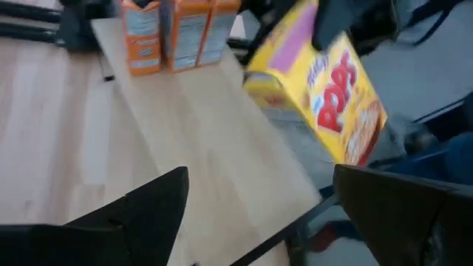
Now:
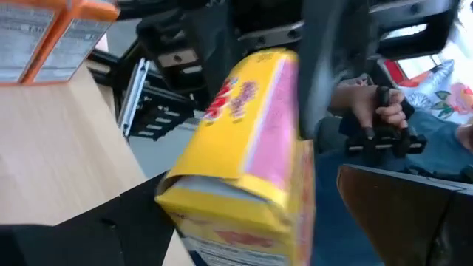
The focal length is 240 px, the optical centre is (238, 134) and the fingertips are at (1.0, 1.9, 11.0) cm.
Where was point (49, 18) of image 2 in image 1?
[203, 19]
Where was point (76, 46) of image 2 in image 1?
[219, 34]
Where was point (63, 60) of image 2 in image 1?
[213, 45]
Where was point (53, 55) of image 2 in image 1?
[208, 43]
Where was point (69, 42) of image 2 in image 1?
[214, 31]
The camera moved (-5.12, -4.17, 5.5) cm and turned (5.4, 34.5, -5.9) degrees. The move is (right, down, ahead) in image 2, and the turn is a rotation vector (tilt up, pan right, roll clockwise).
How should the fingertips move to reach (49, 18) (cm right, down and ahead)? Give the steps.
In image 1: (203, 19)
Lens distortion: small
Without the rotation = (203, 19) rotated by (-5.4, -34.5, 5.9) degrees = (40, 3)
Shift in y = 3 - 18 = -15 px
Pixels from centre = 3 - 134 = -131 px
Depth = (focal length × move down - pixels from centre × move ahead) / shift = (240 × (-4.17) - (-131) × 5.5) / (-15) = (-1000.8 - (-720.5)) / (-15) = -280.3 / (-15) = 18.7 cm
Right of the camera ≈ -15.0 cm
Down from the camera ≈ -9.2 cm
Offset = (right, down, depth) - fingertips = (-15.0, -9.2, 18.7) - (1.0, 1.9, 11.0) = (-16.0, -11.1, 7.7) cm
Between the fingers? no
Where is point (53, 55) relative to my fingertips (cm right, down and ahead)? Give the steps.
In image 1: (208, 43)
Lens distortion: small
Without the rotation = (208, 43) rotated by (-5.4, -34.5, 5.9) degrees = (43, 34)
Shift in y = 34 - 55 = -21 px
Pixels from centre = 34 - 134 = -100 px
Depth = (focal length × move down - pixels from centre × move ahead) / shift = (240 × (-4.17) - (-100) × 5.5) / (-21) = (-1000.8 - (-550)) / (-21) = -450.8 / (-21) = 21.5 cm
Right of the camera ≈ -16.9 cm
Down from the camera ≈ -7.2 cm
Offset = (right, down, depth) - fingertips = (-16.9, -7.2, 21.5) - (1.0, 1.9, 11.0) = (-17.9, -9.1, 10.5) cm
Between the fingers? no
